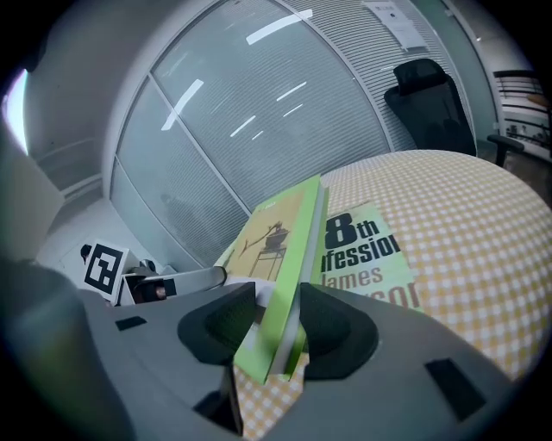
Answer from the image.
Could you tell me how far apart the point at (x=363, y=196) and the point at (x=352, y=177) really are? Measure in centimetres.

~17.1 cm

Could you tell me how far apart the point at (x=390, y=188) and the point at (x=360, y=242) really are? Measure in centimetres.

~21.6 cm

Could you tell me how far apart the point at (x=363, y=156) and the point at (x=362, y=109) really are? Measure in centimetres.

~28.5 cm

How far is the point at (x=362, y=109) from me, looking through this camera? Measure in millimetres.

~544 mm

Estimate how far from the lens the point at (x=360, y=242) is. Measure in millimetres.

~173 mm

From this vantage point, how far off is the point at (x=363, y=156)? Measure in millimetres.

~680 mm

